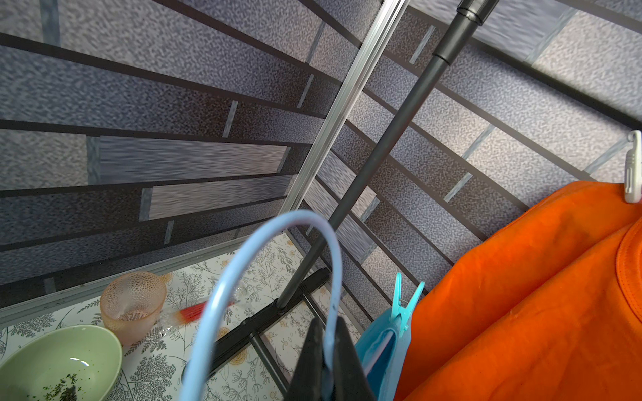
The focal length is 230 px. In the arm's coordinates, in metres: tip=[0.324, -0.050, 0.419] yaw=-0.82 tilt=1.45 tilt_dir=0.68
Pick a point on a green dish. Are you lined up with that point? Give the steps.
Green dish: pixel (81, 351)
Spot straight below the gripper: (324, 326)
Error right in the image ≈ -0.175 m
Error up in the image ≈ 0.100 m (measured parallel to the ground, though from here the point appears below the landing spot)
Image right, in the arm's axes = (cos(yaw), sin(yaw)) = (cos(-0.82), sin(-0.82)) = (0.682, -0.731)
Image up, in the arm's axes = (-sin(yaw), cos(yaw)) = (0.731, 0.682)
Move = error right × image right + error up × image up = -0.175 × (0.682, -0.731) + 0.100 × (0.731, 0.682) = (-0.046, 0.196) m
Goal = tip + move = (0.324, -0.050) + (-0.046, 0.196) = (0.278, 0.146) m
Distance to move = √((-0.046)² + 0.196²) = 0.201 m
Lined up (within 0.02 m)? 0.201 ≥ 0.02, so no
